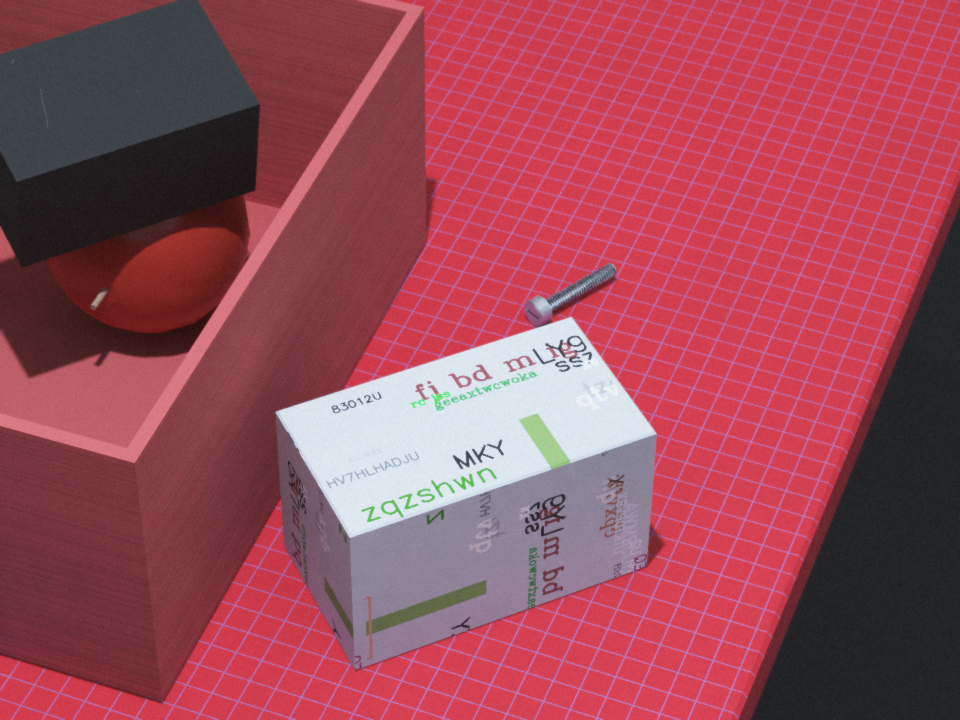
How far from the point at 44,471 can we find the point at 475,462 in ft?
0.492

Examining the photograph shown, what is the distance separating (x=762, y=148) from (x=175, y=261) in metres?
0.284

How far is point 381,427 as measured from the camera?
942mm

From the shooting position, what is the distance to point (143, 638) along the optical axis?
3.021 ft

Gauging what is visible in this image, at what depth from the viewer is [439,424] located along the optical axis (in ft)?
3.096

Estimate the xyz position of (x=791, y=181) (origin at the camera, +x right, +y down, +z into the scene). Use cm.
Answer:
(13.3, -7.6, 115.1)

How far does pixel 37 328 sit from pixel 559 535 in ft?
0.815

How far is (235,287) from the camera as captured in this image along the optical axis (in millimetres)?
919

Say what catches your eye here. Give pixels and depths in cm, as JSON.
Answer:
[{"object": "box", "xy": [465, 490], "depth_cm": 92.1}]

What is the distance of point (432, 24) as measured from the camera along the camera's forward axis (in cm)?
123.0

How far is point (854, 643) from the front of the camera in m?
2.098

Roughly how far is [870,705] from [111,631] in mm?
1218

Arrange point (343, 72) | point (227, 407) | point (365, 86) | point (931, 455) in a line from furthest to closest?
point (931, 455)
point (343, 72)
point (365, 86)
point (227, 407)

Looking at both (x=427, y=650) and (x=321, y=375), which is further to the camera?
(x=321, y=375)

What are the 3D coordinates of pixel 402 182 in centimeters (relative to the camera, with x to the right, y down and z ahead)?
(-3.1, -7.0, 106.5)

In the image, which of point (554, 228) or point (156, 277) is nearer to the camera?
point (156, 277)

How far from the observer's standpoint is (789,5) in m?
1.242

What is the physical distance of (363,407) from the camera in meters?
0.949
